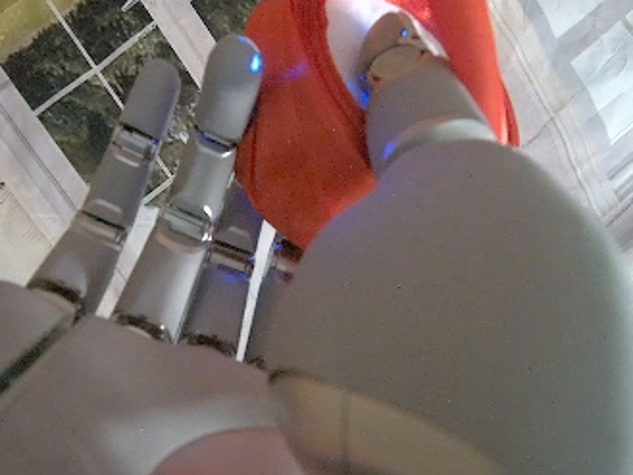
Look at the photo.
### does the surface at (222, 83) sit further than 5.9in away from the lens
nope

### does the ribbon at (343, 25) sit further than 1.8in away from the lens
yep

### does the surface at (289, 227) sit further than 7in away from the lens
nope

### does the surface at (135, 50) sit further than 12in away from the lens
yep

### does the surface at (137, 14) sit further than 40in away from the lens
nope

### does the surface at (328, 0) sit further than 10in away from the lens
nope

